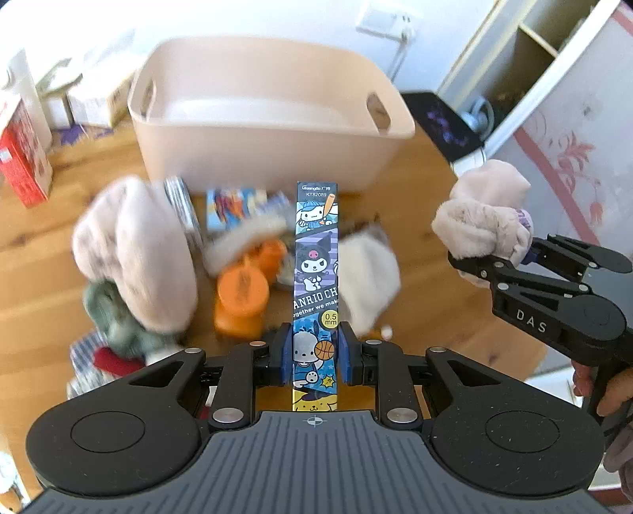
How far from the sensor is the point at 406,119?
0.329 metres

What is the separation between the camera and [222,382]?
0.242 feet

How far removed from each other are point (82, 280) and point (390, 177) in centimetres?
41.5

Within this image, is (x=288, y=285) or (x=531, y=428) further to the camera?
(x=288, y=285)

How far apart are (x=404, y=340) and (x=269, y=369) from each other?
0.238 metres

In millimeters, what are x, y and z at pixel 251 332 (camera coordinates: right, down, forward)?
(-57, 57, 232)

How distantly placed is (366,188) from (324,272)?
0.265 metres

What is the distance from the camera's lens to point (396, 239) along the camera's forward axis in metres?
0.365

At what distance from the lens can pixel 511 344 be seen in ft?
1.113

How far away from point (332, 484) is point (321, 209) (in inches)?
4.97

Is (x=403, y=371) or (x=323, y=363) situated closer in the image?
(x=403, y=371)

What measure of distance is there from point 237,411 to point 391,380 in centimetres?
4.2

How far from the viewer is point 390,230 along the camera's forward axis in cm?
37.0

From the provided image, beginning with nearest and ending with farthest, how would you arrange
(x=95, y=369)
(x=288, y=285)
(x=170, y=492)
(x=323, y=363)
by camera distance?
(x=170, y=492), (x=323, y=363), (x=95, y=369), (x=288, y=285)

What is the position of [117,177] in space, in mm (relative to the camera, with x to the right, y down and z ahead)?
(-238, -100, 274)

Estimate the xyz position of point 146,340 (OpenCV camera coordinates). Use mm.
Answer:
(-139, 63, 200)

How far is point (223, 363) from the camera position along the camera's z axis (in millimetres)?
92

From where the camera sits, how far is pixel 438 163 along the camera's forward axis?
1.552ft

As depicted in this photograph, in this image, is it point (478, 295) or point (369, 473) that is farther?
point (478, 295)

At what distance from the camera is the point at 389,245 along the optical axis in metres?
0.350

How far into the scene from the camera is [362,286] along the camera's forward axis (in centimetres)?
29.8

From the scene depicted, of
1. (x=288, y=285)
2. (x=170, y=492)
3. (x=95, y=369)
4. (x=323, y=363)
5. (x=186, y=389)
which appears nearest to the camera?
(x=170, y=492)
